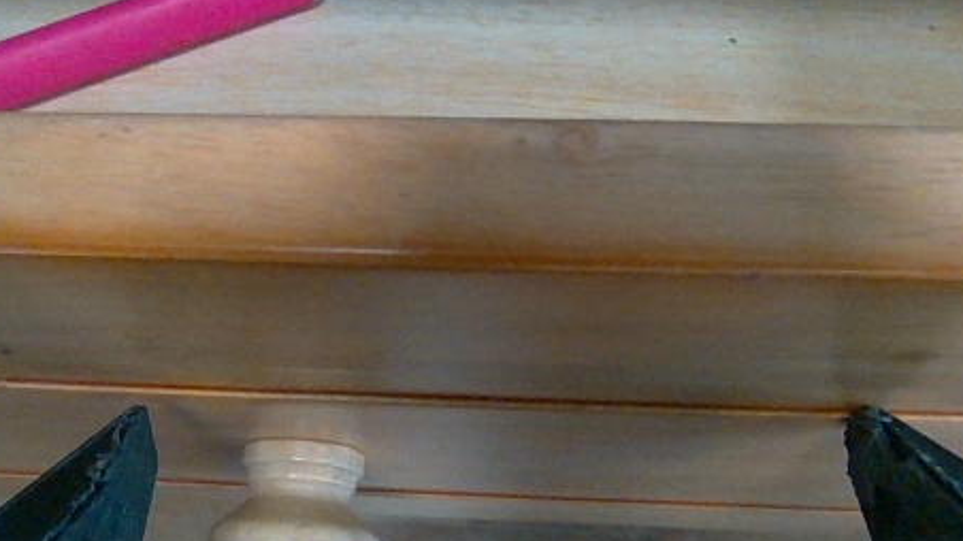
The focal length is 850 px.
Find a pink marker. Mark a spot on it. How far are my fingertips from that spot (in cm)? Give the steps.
Where the fingertips would meet: at (483, 428), depth ~ 10.0 cm
Pink marker: at (99, 37), depth ~ 17.7 cm
Forward = object depth - fingertip depth = 17.7 - 10.0 = 7.7 cm
Right of the fingertips ~ -7.4 cm
Down from the fingertips ~ -6.5 cm
Straight-line distance = sqrt(forward**2 + right**2 + down**2) = sqrt(7.7**2 + (-7.4)**2 + (-6.5)**2) = 12.5 cm
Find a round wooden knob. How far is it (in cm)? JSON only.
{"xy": [292, 512], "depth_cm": 10.5}
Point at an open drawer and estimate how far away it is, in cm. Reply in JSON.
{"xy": [416, 197], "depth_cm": 7.1}
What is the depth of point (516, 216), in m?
0.07
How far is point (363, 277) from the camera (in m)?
0.07
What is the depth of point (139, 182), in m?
0.07
